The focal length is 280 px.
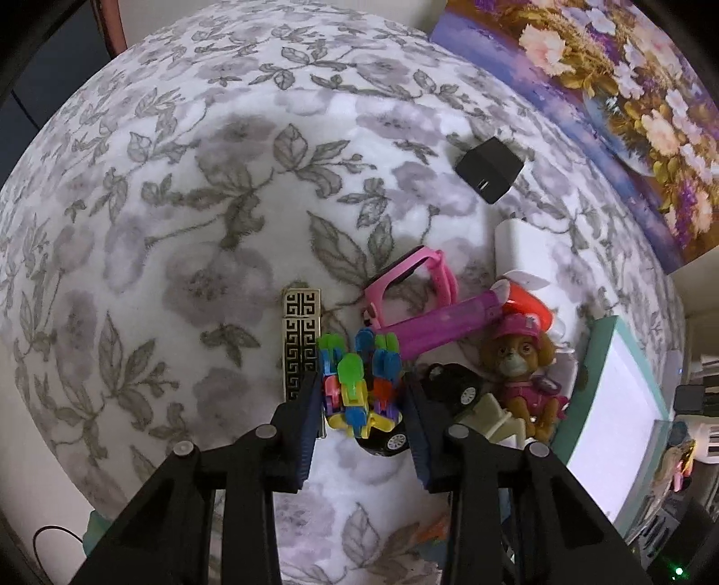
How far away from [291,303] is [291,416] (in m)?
0.070

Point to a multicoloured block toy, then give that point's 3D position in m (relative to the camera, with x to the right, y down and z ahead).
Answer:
(359,383), at (0.001, 0.029, 0.107)

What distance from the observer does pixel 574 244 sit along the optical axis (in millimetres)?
206

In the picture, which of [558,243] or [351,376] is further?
[558,243]

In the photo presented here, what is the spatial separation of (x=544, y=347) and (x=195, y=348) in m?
0.205

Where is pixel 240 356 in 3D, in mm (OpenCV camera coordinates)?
(-66, 27, 144)

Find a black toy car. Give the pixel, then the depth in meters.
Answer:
[454, 386], 0.132 meters

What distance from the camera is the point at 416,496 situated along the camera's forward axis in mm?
144

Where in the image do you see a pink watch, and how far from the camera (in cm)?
(414, 283), 16.9 cm

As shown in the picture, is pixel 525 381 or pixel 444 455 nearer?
pixel 444 455

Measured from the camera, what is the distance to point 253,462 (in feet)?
0.204

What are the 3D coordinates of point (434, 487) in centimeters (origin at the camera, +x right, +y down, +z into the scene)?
(2.1, 5.0, 6.3)

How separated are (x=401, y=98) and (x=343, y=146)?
97 mm

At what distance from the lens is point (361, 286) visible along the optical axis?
0.164 m

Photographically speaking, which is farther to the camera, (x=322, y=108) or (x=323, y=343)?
(x=322, y=108)

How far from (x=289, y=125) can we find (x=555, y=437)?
32.9cm

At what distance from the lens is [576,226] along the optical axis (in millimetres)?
212

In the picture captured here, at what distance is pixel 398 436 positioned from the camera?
0.389ft

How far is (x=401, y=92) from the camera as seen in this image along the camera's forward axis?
207 mm

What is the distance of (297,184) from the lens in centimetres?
16.9
